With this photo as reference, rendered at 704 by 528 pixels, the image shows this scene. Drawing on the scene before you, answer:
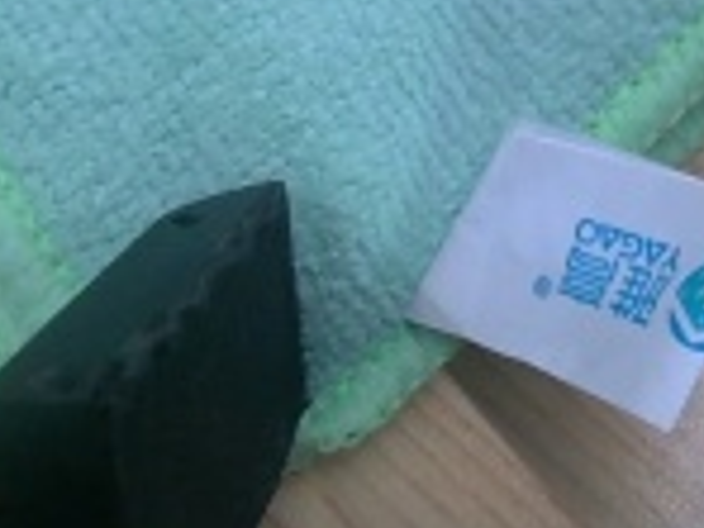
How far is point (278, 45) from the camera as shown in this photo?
0.336 feet

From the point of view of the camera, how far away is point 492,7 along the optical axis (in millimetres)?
98

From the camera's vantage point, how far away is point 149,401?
0.07m

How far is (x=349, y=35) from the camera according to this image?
0.330 ft

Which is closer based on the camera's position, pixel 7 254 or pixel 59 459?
pixel 59 459

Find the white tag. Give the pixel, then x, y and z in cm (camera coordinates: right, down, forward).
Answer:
(596, 273), at (2.1, 0.1, 8.6)

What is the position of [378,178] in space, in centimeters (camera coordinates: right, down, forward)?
(0.3, -0.8, 9.6)

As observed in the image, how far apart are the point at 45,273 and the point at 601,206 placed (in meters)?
0.05

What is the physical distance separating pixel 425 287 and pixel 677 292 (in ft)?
0.07

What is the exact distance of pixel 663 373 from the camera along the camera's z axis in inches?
3.22

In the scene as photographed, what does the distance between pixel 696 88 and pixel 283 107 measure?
1.70 inches

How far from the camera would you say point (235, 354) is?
0.268 ft

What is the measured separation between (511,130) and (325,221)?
0.02m

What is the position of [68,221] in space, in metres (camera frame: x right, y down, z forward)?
(-0.025, -0.004, 0.104)

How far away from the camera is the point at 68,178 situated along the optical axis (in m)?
0.10

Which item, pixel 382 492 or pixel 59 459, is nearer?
pixel 59 459

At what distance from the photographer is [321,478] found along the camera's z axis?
108 millimetres
